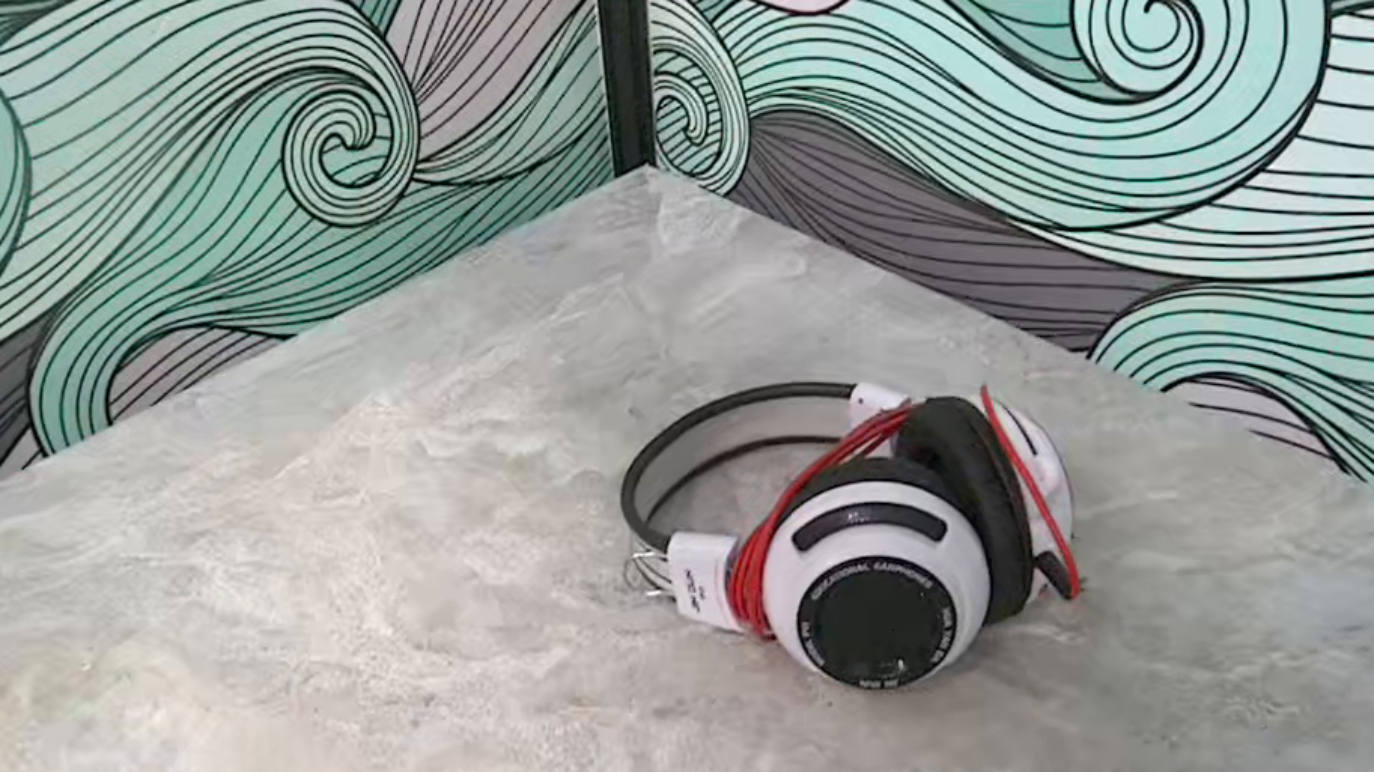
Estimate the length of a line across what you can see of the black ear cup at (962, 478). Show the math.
Actual span ≈ 9.3 cm
Edges: (917, 404), (1028, 587)
Span in pixels = √((1028 - 917)² + (587 - 404)²) = 214 px
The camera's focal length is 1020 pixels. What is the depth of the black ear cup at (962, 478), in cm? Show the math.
Depth = focal length · actual span / span in pixels = 1020 · 9.3 / 214 = 44.3 cm
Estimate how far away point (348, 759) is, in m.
0.47
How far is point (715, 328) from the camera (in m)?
0.71
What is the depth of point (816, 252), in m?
0.77
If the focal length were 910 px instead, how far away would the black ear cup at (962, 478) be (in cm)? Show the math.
Depth = focal length · actual span / span in pixels = 910 · 9.3 / 214 = 39.5 cm
